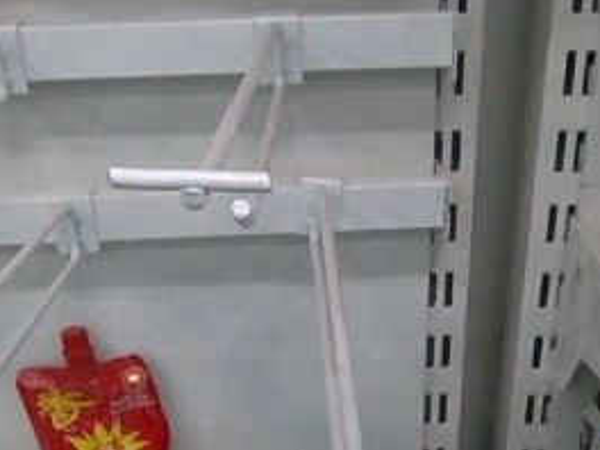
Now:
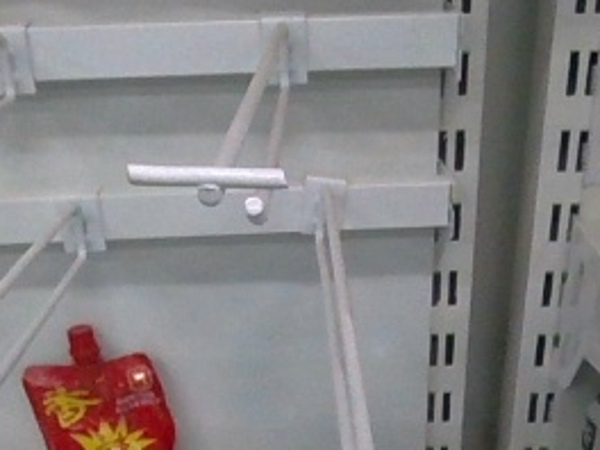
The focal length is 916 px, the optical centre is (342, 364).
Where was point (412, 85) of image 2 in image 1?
[407, 85]
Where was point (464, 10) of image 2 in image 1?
[460, 9]
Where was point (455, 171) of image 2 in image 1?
[451, 172]
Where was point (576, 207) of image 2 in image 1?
[573, 208]
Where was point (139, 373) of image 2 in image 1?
[133, 375]
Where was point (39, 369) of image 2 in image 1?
[33, 371]
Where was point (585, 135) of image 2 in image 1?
[582, 135]
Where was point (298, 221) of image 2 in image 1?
[293, 222]
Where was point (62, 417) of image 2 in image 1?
[56, 418]
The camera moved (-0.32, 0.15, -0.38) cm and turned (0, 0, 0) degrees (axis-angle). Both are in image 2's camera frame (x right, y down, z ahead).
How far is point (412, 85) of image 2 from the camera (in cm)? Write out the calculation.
Same point in image 1: (407, 85)
Lens distortion: small
Without the rotation = (407, 85) rotated by (0, 0, 0) degrees = (407, 85)
Disparity in x = 407 - 412 = -5 px, too small to triangulate
Depth ~ 55.2 cm
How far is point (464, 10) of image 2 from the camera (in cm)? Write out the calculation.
Same point in image 1: (460, 9)
Lens distortion: small
Without the rotation = (460, 9) rotated by (0, 0, 0) degrees = (460, 9)
Disparity in x = 460 - 464 = -4 px, too small to triangulate
Depth ~ 54.3 cm
